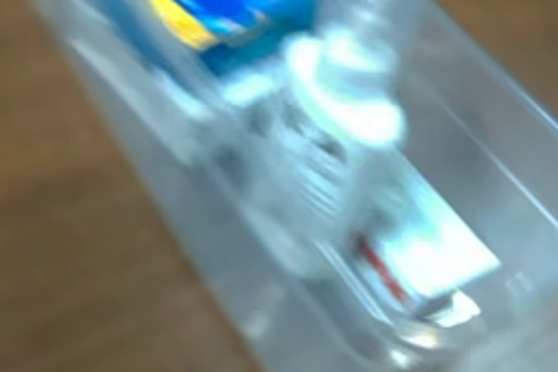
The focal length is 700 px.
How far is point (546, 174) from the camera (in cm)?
29.5
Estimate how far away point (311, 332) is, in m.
0.24
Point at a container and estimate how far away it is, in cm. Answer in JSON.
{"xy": [535, 193], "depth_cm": 30.1}
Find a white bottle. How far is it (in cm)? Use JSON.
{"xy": [334, 125], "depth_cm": 25.9}
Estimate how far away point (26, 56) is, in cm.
35.8
